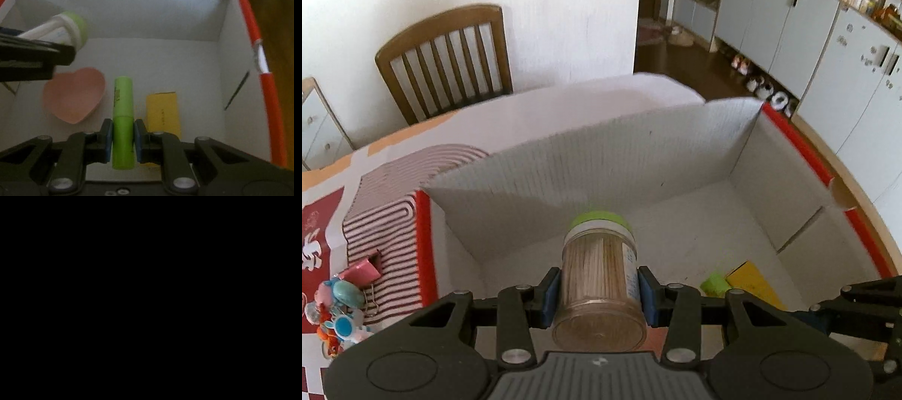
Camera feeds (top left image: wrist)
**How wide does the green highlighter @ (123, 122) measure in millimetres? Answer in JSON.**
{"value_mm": 13}

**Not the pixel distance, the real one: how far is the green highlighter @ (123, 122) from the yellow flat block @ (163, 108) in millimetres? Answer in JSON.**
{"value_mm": 65}

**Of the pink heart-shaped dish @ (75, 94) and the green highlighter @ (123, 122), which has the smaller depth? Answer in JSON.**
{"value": "green highlighter"}

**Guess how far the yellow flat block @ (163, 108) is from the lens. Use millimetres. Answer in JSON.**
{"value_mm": 186}

